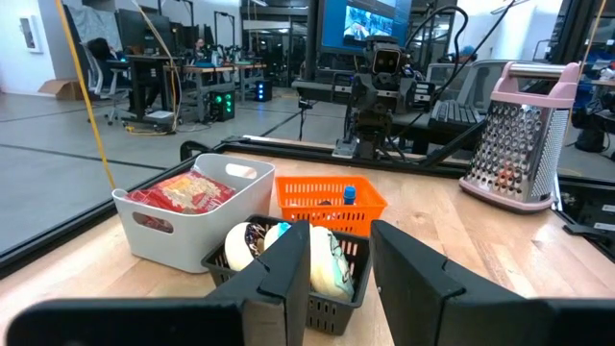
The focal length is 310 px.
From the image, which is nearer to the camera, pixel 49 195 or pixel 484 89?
pixel 484 89

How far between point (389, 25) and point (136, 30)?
404.8 centimetres

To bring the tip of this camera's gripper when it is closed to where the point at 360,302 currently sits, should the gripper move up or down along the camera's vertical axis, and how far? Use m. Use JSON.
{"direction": "down", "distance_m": 0.088}

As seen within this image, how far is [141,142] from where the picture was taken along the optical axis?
12.131 feet

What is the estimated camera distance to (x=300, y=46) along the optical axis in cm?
526.2

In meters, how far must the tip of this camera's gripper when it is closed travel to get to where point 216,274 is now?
0.23

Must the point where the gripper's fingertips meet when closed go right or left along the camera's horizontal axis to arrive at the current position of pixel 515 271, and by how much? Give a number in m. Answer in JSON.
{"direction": "right", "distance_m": 0.255}

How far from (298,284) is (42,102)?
278.41 inches

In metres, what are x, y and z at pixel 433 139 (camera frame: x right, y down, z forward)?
(0.380, -0.111, 0.953)

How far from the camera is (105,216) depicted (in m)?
0.46

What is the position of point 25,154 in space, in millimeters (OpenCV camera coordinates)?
(-2890, -221, 3129)

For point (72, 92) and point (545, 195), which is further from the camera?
point (72, 92)

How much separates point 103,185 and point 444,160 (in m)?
2.73

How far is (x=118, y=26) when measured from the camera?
396.9 centimetres

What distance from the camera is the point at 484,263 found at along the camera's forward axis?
0.41m

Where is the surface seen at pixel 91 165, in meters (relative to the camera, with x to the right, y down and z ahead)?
(-2.093, -0.098, 2.960)

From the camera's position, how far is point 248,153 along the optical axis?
802 mm

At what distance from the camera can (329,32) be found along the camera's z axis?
1.12m

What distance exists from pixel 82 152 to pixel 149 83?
1.47 meters

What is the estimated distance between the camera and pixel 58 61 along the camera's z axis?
5145mm

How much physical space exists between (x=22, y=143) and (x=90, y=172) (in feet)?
4.61

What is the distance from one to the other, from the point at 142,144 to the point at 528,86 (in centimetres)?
390.3

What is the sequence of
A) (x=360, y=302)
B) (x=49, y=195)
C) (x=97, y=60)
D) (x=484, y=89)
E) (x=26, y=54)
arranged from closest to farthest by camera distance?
(x=360, y=302) → (x=484, y=89) → (x=49, y=195) → (x=97, y=60) → (x=26, y=54)

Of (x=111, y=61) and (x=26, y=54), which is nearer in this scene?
(x=111, y=61)

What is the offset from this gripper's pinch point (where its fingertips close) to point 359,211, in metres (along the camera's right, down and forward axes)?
(0.059, 0.031, 0.321)

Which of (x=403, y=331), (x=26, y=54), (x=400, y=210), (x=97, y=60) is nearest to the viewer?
(x=403, y=331)

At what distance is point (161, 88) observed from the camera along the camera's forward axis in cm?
442.4
